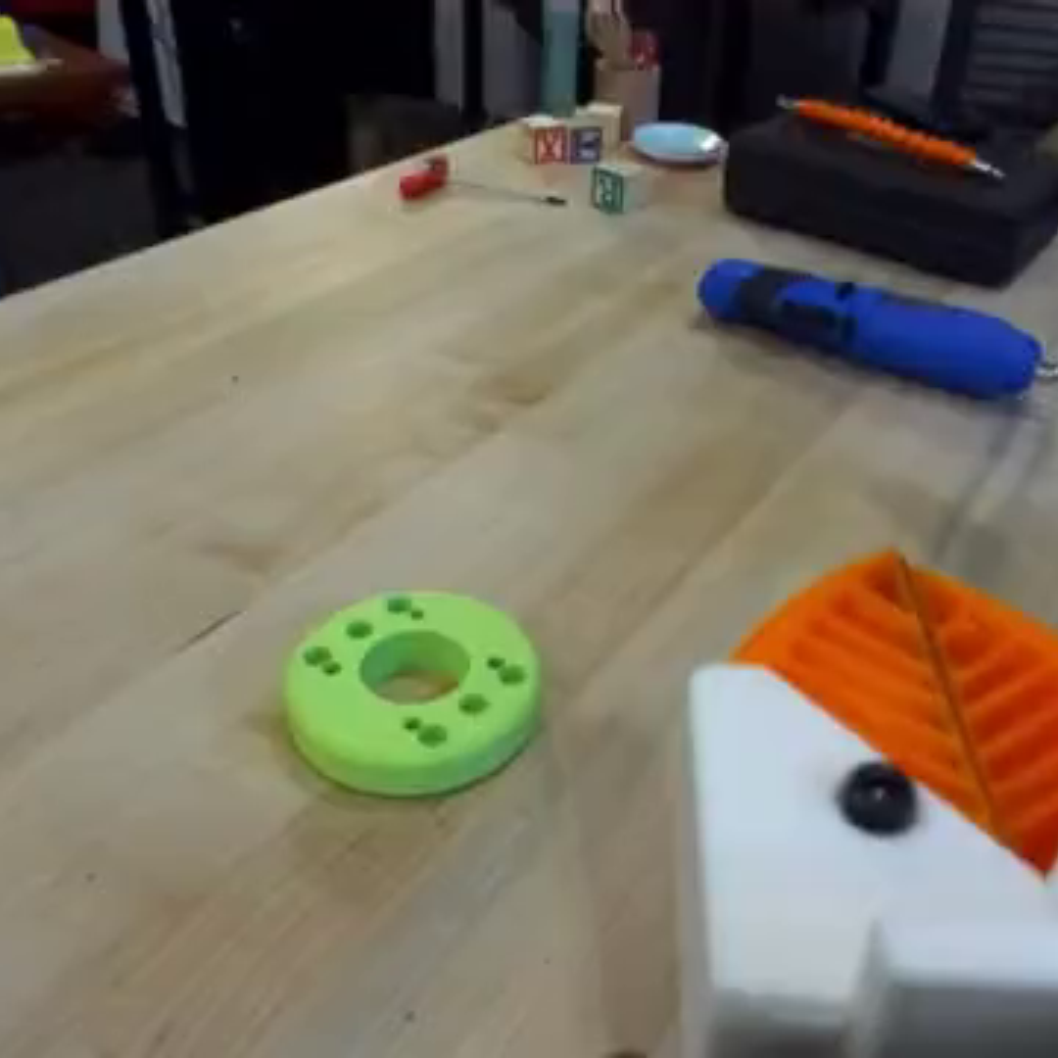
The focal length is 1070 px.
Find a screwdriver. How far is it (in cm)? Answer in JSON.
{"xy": [877, 324], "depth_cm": 61.9}
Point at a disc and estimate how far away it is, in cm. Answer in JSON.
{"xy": [412, 692], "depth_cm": 39.4}
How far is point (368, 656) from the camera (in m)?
0.385
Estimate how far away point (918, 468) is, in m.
0.554
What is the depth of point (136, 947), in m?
0.306
